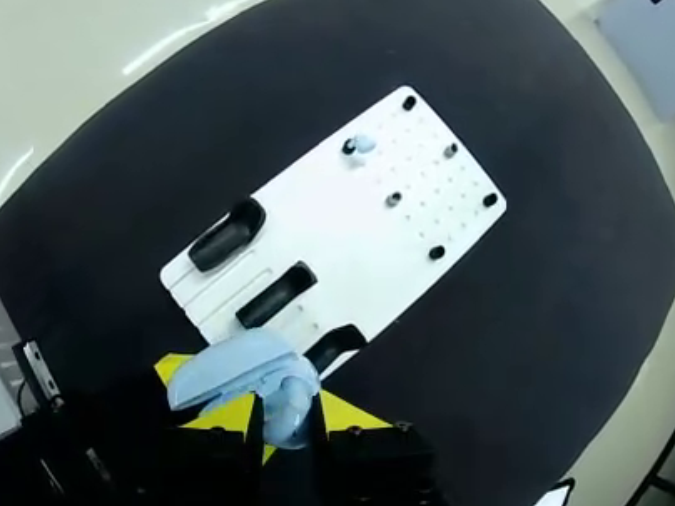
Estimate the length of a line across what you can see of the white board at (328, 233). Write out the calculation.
True span: about 15.7 cm
Edges: (281, 173), (395, 318)
Span in the image = sqrt((395 - 281)^2 + (318 - 173)^2) = 184 px
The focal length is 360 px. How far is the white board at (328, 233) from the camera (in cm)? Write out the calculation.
Distance = focal length * true span / span in the image = 360 * 15.7 / 184 = 30.7 cm
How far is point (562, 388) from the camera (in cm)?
30.0
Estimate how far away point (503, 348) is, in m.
0.300
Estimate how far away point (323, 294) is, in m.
0.290
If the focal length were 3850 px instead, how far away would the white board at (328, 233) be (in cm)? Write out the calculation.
Distance = focal length * true span / span in the image = 3850 * 15.7 / 184 = 328.5 cm
